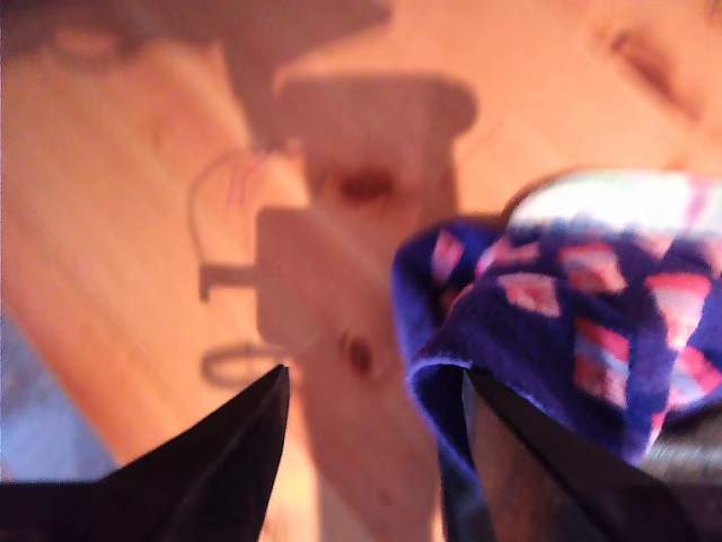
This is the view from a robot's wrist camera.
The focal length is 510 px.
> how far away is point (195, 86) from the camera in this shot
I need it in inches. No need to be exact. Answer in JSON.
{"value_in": 11}
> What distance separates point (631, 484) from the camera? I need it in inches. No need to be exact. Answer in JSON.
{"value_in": 3}
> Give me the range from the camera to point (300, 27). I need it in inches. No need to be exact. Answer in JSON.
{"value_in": 10}
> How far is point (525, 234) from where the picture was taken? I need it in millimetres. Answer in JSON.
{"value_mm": 212}
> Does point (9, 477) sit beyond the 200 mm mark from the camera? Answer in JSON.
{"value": true}
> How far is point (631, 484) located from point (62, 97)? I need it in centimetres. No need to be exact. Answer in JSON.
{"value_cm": 33}
